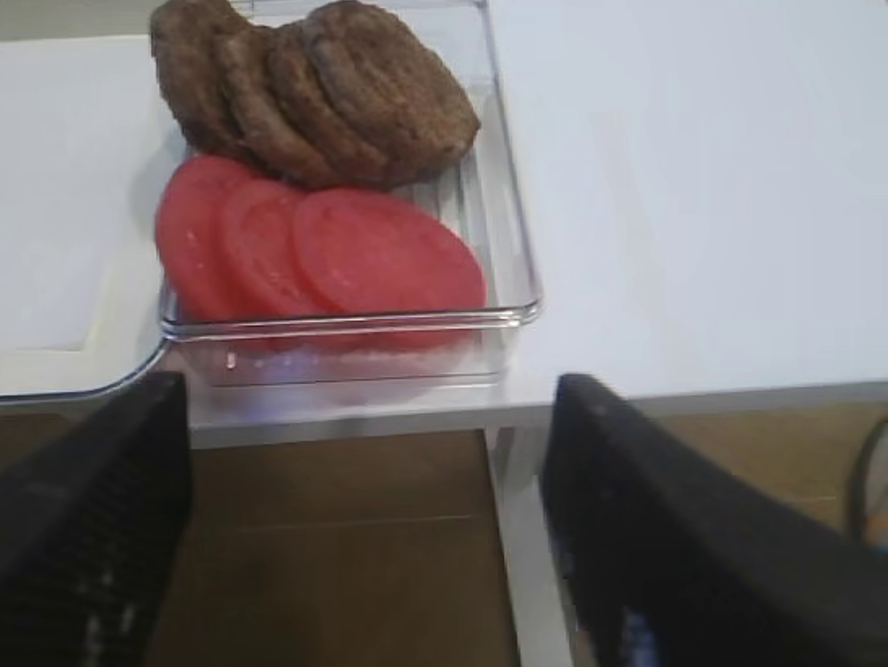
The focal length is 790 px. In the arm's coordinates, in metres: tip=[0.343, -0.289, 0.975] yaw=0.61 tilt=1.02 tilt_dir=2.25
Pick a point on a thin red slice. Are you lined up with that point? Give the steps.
Thin red slice: at (202, 183)
Spot straight below the gripper: (421, 652)
Offset right in the image ≈ -0.074 m
Offset up in the image ≈ 0.151 m
Image right, in the arm's axes = (cos(yaw), sin(yaw)) = (cos(0.61), sin(0.61)) = (0.820, 0.573)
Image up, in the arm's axes = (-sin(yaw), cos(yaw)) = (-0.573, 0.820)
Move = offset right · image right + offset up · image up = -0.074 · (0.820, 0.573) + 0.151 · (-0.573, 0.820) = (-0.147, 0.081) m
New position = tip + move = (0.343, -0.289) + (-0.147, 0.081) = (0.196, -0.208) m
Length of the move = √((-0.147)² + 0.081²) = 0.168 m
Lined up (within 0.02 m)? 0.168 ≥ 0.02, so no
